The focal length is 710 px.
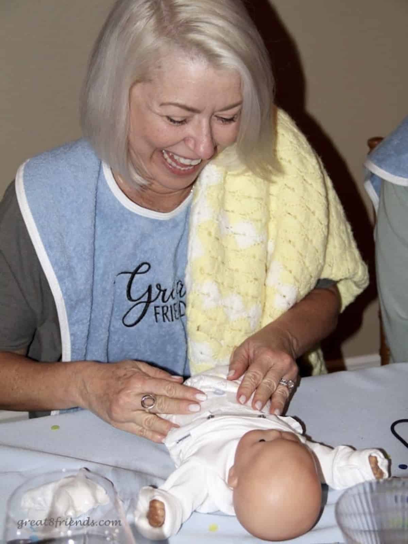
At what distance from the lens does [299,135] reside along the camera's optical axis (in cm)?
155

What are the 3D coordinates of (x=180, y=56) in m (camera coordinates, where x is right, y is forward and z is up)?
(-0.04, 1.19, 0.36)

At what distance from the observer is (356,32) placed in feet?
7.29

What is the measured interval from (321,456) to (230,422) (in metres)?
0.14

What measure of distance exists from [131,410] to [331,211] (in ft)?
2.25

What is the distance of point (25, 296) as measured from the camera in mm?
1319

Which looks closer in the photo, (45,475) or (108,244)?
(45,475)

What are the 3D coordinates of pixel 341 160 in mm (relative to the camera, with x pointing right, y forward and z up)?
(461, 2373, 372)

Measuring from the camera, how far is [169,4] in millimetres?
1225

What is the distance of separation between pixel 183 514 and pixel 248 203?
728 mm

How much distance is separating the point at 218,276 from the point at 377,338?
1356 millimetres

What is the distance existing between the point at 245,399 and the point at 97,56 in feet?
2.19

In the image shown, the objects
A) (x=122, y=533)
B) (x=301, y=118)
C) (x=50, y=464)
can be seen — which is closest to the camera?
(x=122, y=533)

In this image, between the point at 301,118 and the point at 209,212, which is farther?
the point at 301,118

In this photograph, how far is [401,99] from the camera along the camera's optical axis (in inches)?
92.9

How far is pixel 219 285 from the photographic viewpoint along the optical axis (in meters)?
1.45

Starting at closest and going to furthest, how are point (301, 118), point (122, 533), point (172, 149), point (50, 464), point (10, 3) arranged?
point (122, 533) < point (50, 464) < point (172, 149) < point (10, 3) < point (301, 118)

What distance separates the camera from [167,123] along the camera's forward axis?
4.06 ft

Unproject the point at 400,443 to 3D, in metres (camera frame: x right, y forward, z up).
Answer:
(0.30, 1.09, -0.26)

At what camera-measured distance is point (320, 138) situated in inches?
91.7

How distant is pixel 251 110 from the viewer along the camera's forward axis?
4.25 ft

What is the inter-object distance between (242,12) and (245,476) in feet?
2.64
